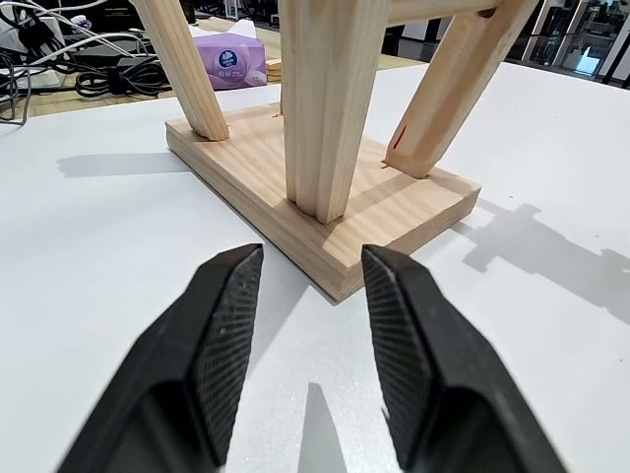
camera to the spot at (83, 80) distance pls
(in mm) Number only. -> 434
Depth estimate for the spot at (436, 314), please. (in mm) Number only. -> 62
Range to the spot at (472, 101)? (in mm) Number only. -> 200
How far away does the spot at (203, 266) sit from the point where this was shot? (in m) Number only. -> 0.076
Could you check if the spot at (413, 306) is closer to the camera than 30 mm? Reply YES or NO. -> NO
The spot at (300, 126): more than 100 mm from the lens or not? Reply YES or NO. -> YES
